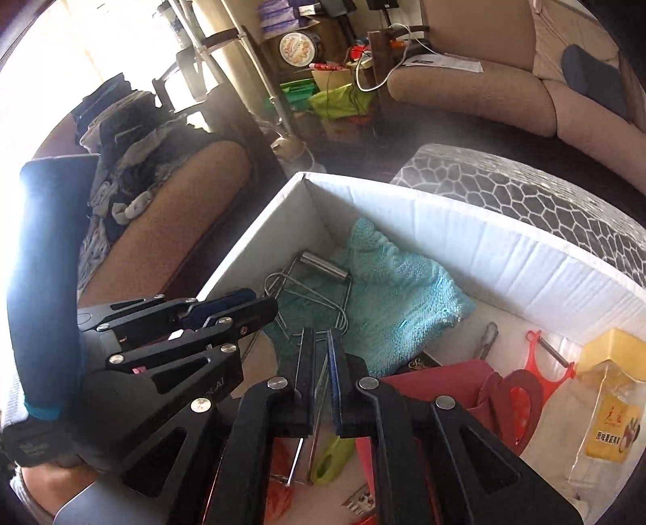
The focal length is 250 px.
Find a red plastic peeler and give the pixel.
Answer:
[545,371]

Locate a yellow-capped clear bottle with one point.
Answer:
(609, 404)

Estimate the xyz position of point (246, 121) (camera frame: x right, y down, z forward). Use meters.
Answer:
(-0.201, -0.413, 0.595)

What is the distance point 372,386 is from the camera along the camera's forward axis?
7.4 centimetres

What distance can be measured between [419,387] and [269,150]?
740 millimetres

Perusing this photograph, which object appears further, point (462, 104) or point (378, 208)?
point (462, 104)

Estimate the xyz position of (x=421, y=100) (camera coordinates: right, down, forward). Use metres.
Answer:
(0.358, -0.576, 0.659)

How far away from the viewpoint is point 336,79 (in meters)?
0.88

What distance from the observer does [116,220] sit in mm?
502

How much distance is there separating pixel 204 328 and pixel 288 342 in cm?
7.9

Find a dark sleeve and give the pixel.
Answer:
(43, 283)

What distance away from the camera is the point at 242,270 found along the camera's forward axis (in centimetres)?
18.0

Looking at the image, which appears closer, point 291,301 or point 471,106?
point 291,301

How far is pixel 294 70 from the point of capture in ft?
3.75

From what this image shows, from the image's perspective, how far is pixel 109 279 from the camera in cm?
45.7

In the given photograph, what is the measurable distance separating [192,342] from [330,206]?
15.5 cm

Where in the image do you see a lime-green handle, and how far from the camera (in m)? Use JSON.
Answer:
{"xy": [333, 456], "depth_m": 0.154}

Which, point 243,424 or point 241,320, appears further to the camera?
point 241,320

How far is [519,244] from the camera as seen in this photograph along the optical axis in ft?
0.38

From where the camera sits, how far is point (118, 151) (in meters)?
0.49

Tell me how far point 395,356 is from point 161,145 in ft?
2.43
